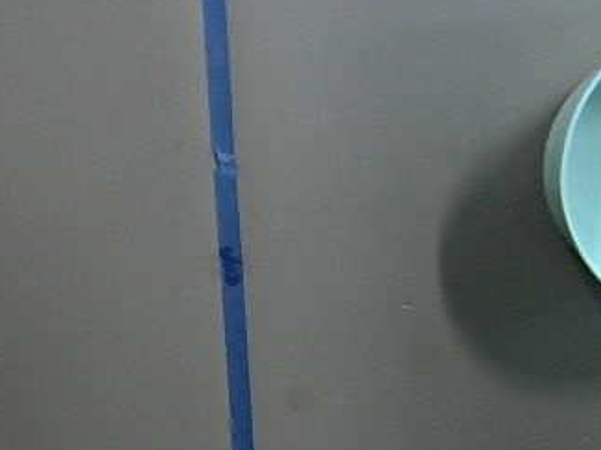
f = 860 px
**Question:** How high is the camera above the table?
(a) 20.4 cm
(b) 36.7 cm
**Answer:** (b)

